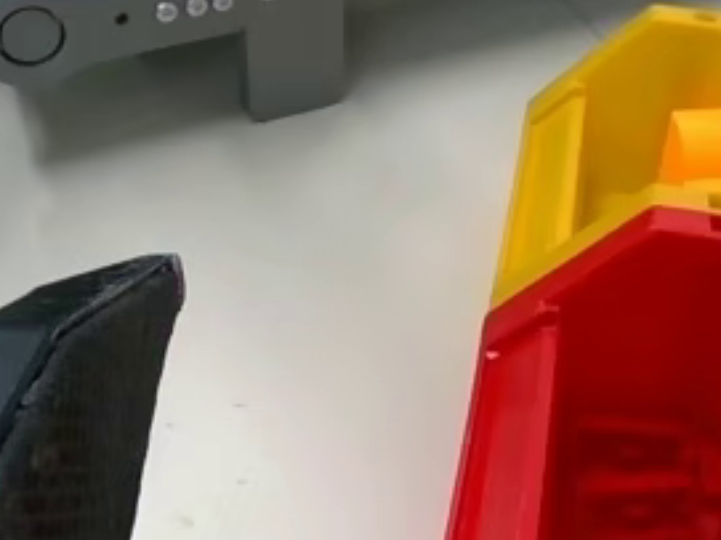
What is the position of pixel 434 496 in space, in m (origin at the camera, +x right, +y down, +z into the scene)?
(0.020, 0.059, 0.278)

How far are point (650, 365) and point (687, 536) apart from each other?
0.139 ft

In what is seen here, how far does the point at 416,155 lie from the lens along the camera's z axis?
1.303 feet

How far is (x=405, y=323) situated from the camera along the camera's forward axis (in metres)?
0.329

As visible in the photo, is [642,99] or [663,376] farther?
[642,99]

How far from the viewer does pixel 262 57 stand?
397mm

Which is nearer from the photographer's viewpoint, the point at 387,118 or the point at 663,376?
the point at 663,376

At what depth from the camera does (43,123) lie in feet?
1.355

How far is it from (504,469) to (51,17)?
0.218 meters

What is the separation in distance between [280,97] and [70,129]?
81 mm

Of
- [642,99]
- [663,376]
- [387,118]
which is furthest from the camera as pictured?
[387,118]

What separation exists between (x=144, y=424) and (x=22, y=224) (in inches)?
11.42

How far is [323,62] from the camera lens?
411 millimetres

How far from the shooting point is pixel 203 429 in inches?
11.70

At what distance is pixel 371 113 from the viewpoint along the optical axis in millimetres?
420

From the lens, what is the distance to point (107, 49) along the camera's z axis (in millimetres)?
366

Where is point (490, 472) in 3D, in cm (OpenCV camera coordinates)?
(3.0, 4.5, 23.9)

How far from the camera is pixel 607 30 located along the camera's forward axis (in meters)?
0.475

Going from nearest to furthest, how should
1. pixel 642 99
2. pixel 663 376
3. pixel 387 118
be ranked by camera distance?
pixel 663 376, pixel 642 99, pixel 387 118

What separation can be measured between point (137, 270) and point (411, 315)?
237mm

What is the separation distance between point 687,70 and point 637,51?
1.9 cm

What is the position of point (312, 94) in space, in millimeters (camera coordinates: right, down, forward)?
(-19, -70, 417)
